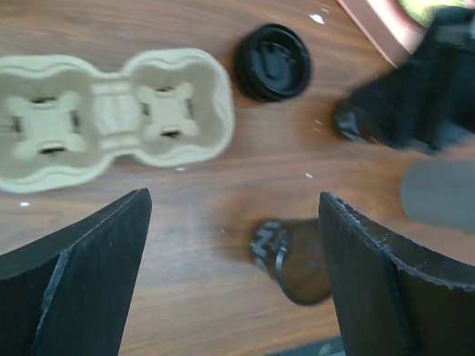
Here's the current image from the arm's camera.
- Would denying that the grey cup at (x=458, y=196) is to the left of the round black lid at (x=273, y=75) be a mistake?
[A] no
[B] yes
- [A] no
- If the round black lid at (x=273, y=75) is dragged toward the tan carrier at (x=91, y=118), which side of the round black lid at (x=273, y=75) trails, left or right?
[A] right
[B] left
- [A] right
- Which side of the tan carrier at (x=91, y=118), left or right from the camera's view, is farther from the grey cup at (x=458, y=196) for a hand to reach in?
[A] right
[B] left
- [B] left
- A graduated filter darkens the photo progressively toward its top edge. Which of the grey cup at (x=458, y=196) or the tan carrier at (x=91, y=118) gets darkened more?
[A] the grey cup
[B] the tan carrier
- [B] the tan carrier
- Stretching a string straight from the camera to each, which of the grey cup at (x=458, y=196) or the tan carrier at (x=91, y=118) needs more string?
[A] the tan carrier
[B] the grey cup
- [B] the grey cup
